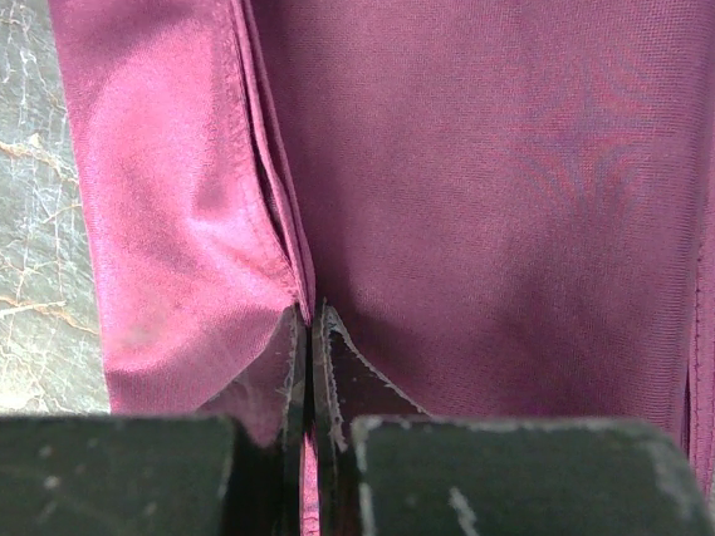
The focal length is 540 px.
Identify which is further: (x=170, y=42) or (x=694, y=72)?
(x=170, y=42)

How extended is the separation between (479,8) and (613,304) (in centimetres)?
7.8

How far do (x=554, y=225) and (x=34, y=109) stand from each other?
166 mm

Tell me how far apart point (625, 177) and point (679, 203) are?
0.041ft

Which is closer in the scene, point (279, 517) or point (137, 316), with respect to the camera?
point (279, 517)

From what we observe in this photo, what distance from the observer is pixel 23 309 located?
0.18m

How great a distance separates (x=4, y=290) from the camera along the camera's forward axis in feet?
0.61

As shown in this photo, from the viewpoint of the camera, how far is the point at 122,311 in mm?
163

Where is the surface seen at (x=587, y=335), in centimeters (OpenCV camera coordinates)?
(5.5, 1.6, 13.5)

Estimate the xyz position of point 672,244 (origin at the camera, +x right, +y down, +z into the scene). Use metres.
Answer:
(0.071, -0.005, 0.127)

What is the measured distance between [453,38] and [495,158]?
3.2cm

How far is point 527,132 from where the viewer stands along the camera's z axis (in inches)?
5.25

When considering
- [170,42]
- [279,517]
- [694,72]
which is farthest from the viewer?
[170,42]

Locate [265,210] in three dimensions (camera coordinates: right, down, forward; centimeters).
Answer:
(-2.5, -1.6, 14.6)

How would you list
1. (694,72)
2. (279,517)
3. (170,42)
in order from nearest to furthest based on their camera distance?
(279,517)
(694,72)
(170,42)

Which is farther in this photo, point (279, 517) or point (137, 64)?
point (137, 64)

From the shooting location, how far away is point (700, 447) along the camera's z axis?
13.2cm

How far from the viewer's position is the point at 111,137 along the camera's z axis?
0.15 m

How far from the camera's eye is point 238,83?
0.14 metres

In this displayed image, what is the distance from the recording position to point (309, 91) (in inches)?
5.68

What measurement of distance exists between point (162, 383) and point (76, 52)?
0.344ft

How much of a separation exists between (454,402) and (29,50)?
174 mm

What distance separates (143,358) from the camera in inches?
6.50
